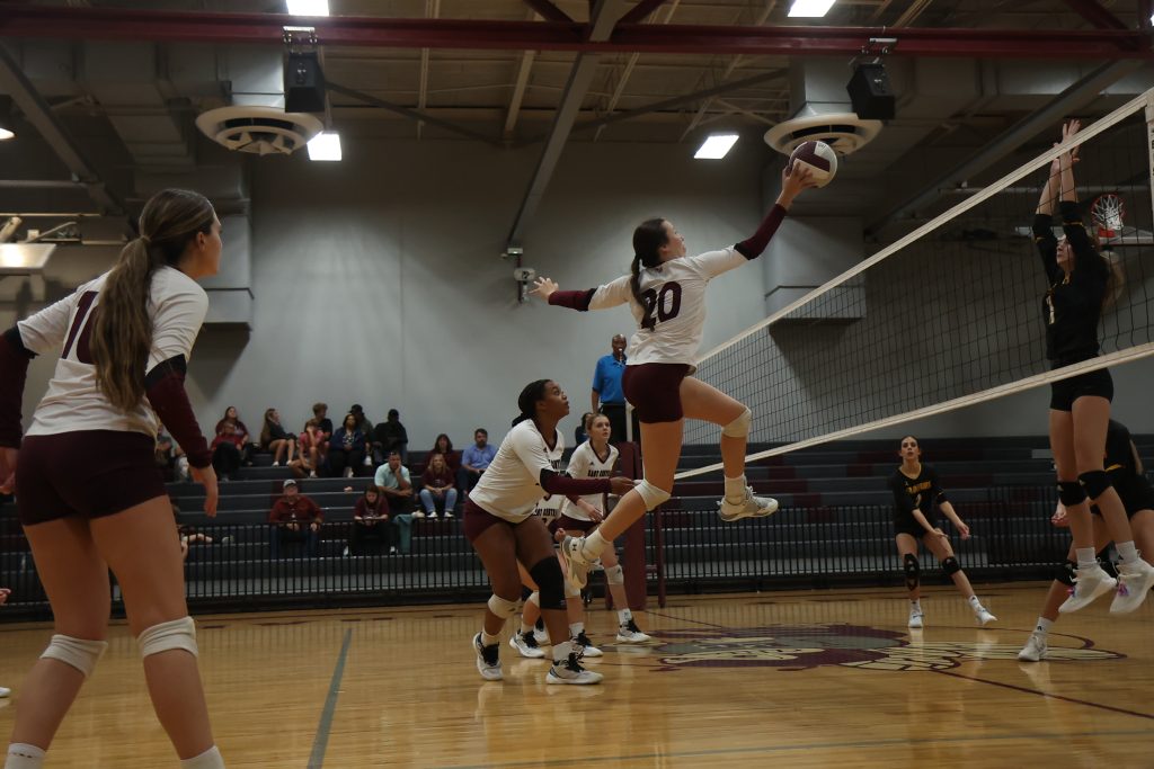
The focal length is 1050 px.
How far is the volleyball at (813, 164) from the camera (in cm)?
532.4
